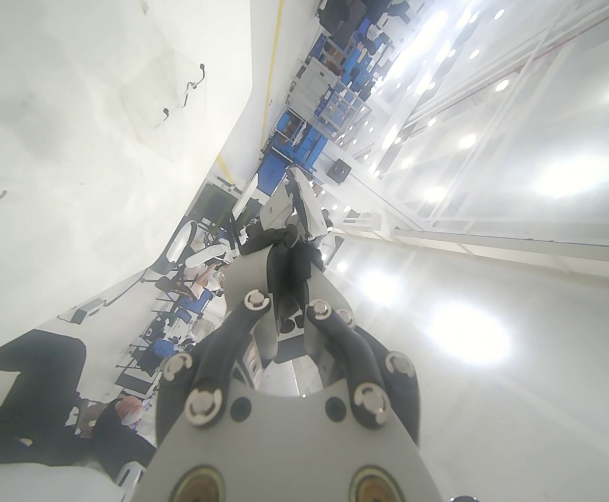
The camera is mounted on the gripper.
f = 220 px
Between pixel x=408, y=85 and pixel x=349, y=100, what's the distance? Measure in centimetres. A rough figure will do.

170

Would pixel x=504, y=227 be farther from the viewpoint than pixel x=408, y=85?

no

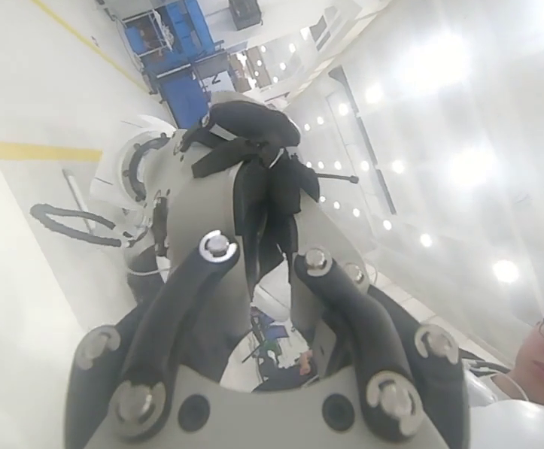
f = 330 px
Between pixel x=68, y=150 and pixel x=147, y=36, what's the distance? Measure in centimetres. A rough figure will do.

476

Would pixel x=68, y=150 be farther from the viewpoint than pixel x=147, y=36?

no

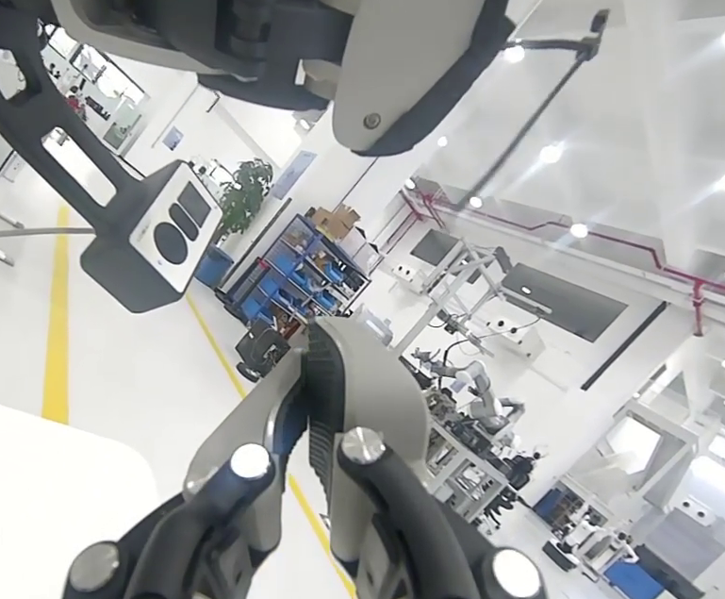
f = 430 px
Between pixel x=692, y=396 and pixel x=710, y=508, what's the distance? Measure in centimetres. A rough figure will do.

255

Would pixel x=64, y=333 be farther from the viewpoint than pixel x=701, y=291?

no

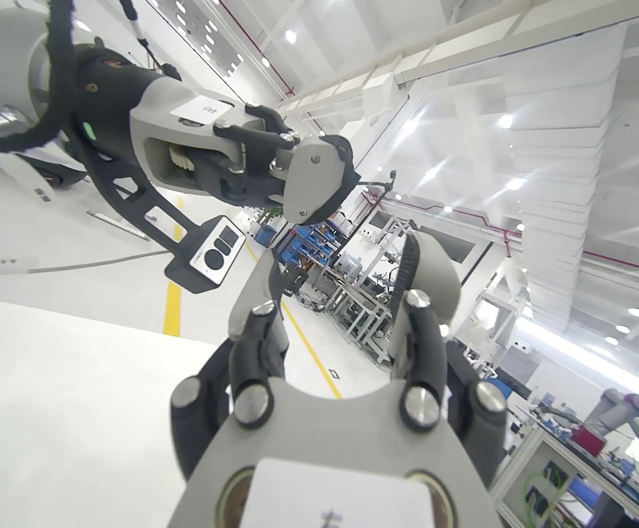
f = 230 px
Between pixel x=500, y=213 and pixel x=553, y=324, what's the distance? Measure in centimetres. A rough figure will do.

576

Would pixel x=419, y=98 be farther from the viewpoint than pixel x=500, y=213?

no

